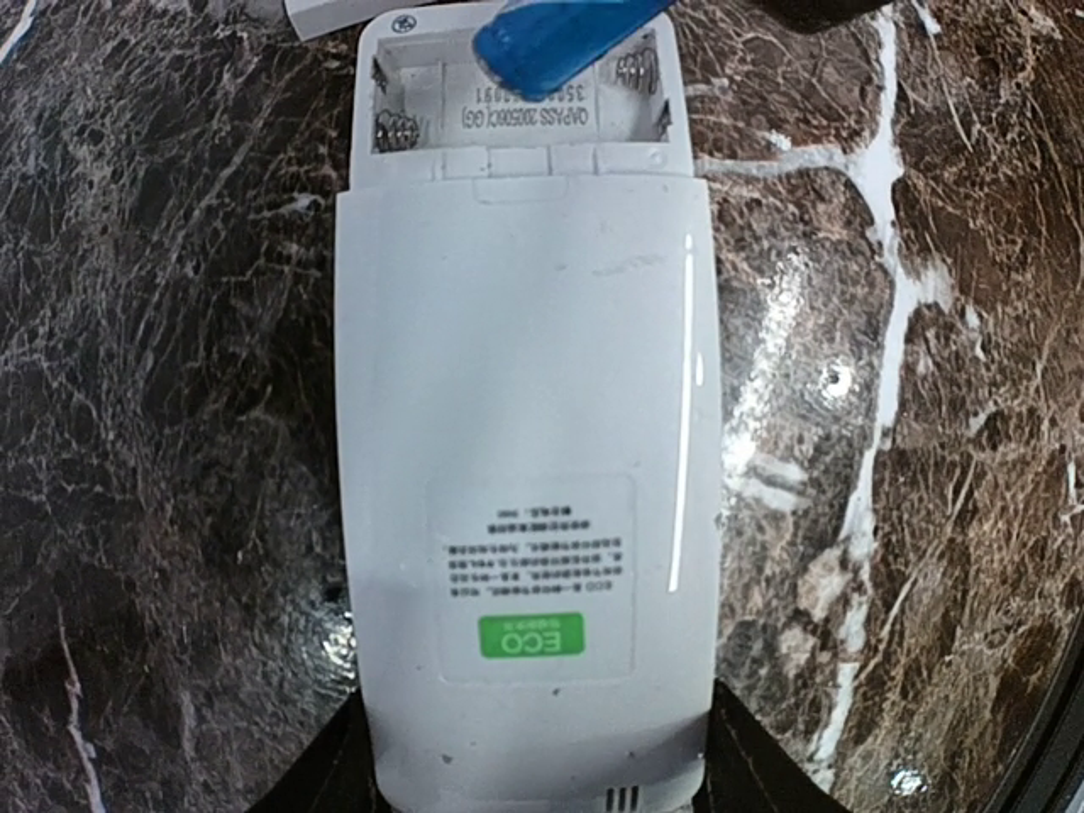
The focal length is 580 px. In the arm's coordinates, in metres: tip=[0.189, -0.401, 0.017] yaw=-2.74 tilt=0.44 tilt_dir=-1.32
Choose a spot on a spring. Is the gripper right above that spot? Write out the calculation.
Spring: pixel (397, 131)
Spot straight below the gripper: (541, 716)
Error right in the picture ≈ -0.022 m
Error up in the picture ≈ 0.099 m
Picture right, in the arm's axes = (cos(yaw), sin(yaw)) = (cos(-2.74), sin(-2.74)) = (-0.920, -0.391)
Picture up, in the arm's axes = (-sin(yaw), cos(yaw)) = (0.391, -0.920)
Move = error right * picture right + error up * picture up = -0.022 * (-0.920, -0.391) + 0.099 * (0.391, -0.920) = (0.059, -0.082) m
Goal = tip + move = (0.189, -0.401) + (0.059, -0.082) = (0.248, -0.483) m
Distance to move = sqrt(0.059^2 + (-0.082)^2) = 0.101 m
Lined up (within 0.02 m)? 0.101 >= 0.02, so no
